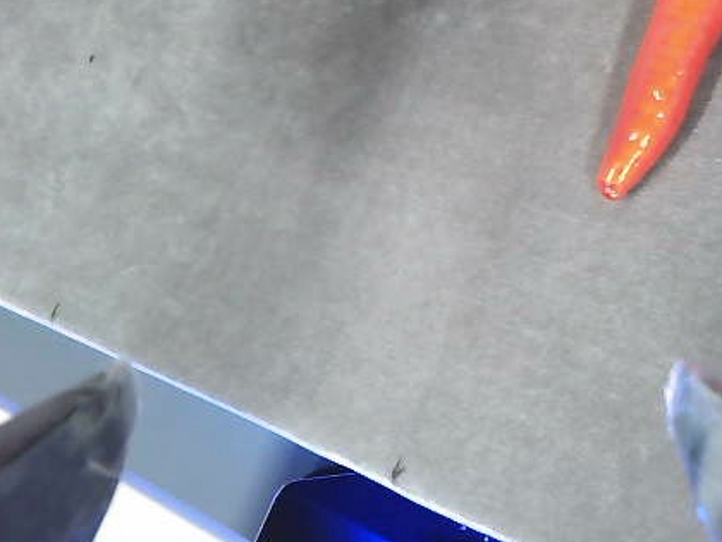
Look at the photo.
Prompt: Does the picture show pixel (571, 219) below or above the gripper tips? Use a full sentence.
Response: In the picture, pixel (571, 219) is above the gripper tips.

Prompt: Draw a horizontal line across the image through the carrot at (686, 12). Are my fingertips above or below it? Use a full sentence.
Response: In the image, the fingertips are below the carrot at (686, 12).

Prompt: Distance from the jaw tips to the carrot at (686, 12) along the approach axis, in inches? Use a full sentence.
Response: Ignoring sideways offset, the carrot at (686, 12) is ahead of the fingertips along the tool axis by 8.5 in.

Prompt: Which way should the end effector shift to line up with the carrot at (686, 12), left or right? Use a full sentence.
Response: To grasp the carrot at (686, 12), the jaws have to slide right.

